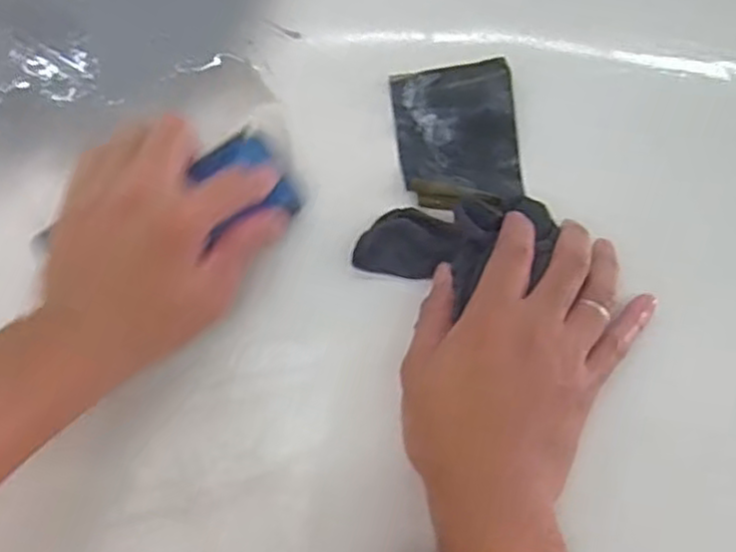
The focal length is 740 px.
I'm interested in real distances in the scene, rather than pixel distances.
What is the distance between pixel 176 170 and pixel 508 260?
176 millimetres

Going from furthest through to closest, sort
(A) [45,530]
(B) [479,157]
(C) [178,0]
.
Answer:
(C) [178,0]
(B) [479,157]
(A) [45,530]

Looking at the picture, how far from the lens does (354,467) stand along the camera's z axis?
389 millimetres

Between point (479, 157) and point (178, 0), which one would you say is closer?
point (479, 157)

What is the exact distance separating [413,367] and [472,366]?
3.3 centimetres

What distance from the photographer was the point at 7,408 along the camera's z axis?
0.314 m

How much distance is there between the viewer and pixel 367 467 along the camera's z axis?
0.388 m

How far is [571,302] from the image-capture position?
0.376 metres

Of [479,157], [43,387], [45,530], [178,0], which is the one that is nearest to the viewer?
[43,387]

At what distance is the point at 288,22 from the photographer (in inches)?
26.98

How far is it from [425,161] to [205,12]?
205 millimetres

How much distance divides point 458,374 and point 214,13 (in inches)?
12.84

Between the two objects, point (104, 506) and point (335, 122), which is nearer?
point (104, 506)

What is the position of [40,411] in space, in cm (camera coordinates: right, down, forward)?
(-14.4, 6.0, 32.7)

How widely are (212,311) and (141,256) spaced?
0.054 metres

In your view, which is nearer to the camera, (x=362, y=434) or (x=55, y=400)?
(x=55, y=400)

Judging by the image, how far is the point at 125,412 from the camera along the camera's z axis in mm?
393

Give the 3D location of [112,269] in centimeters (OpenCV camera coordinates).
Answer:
(-12.1, -0.3, 35.0)

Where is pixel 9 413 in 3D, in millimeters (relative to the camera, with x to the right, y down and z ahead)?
(-152, 58, 315)

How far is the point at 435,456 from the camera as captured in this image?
0.355 metres

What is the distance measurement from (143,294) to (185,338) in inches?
1.49

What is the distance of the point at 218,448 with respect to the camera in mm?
394

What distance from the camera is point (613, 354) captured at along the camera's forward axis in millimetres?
384
